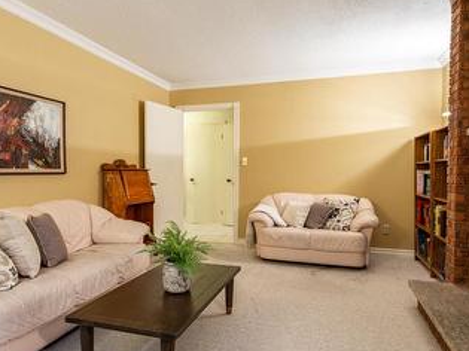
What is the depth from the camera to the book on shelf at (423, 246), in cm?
415.0
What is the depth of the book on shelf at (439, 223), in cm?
350.2
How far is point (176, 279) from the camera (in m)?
2.109
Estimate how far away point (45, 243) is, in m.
2.554
